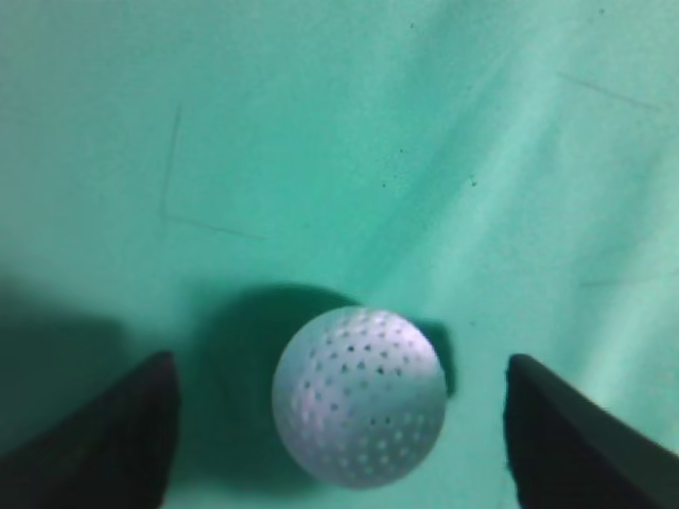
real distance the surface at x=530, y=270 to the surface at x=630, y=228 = 0.03 metres
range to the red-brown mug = not in view
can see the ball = Y
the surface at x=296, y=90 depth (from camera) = 0.14 metres
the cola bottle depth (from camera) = no cola bottle in view
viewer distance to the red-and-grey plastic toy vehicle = not visible
